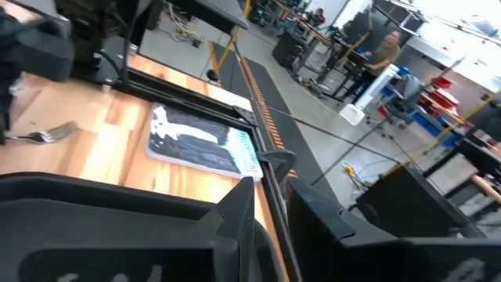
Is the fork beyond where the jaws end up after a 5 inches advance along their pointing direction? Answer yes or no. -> Yes.
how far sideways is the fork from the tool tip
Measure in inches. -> left: 11.1
